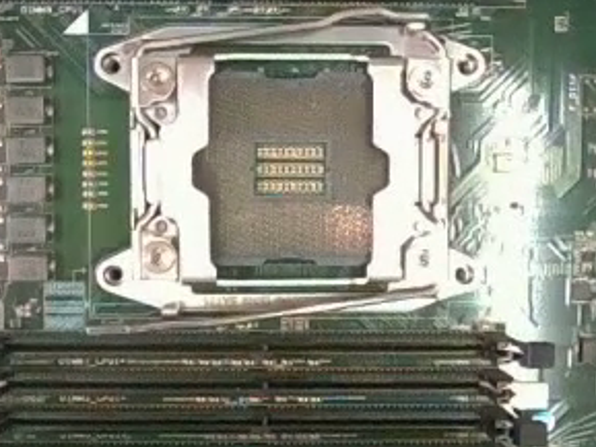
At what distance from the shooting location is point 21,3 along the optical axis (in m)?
0.211

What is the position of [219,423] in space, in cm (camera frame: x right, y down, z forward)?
(-2.1, 5.4, 21.6)

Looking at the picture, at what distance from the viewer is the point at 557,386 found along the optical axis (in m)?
0.225

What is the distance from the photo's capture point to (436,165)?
216 millimetres

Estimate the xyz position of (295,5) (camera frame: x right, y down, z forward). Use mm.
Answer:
(-1, -57, 216)

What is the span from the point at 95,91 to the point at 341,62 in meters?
0.065

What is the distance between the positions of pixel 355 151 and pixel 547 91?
0.179ft

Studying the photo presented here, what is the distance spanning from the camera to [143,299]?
21.4 cm

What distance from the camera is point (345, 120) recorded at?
0.708ft

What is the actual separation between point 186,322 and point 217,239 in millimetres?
24

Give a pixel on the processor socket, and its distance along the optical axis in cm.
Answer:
[291, 176], 21.5 cm

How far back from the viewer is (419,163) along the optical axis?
21.7 cm

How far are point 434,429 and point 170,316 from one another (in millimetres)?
78

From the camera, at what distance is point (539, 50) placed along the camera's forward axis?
22.2cm

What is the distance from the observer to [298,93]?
0.215 meters
